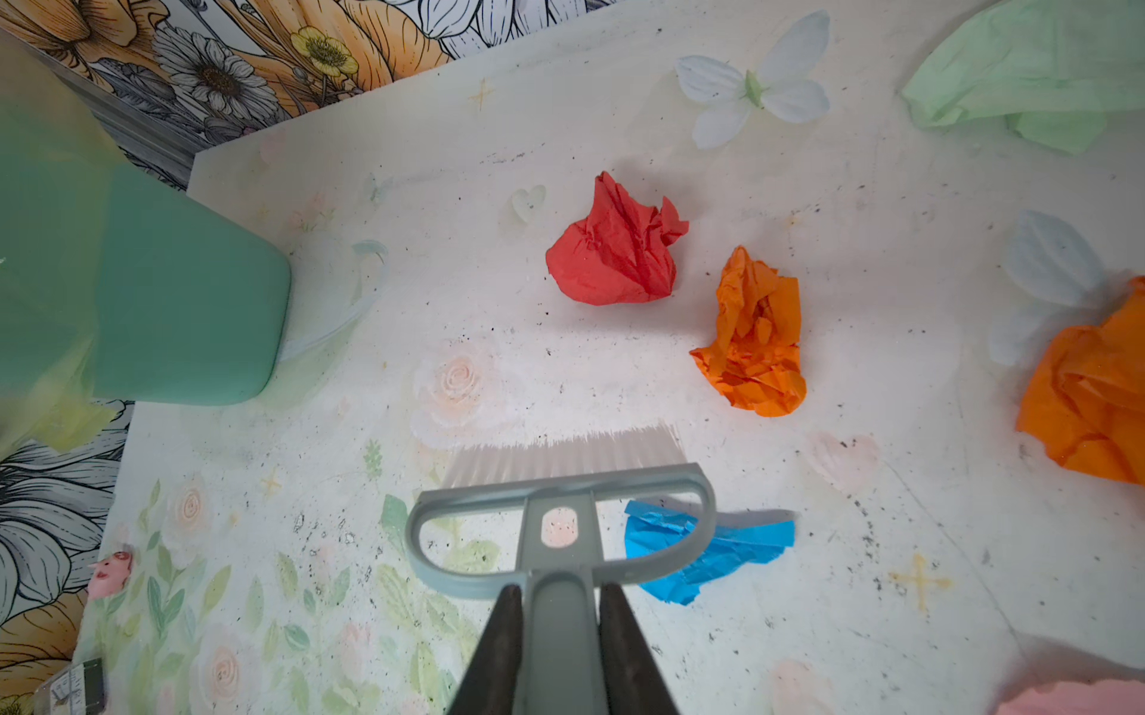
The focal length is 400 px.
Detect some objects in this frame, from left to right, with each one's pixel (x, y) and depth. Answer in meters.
red crumpled paper: [619, 253], 0.277 m
blue crumpled paper: [650, 528], 0.254 m
orange crumpled paper: [753, 359], 0.241 m

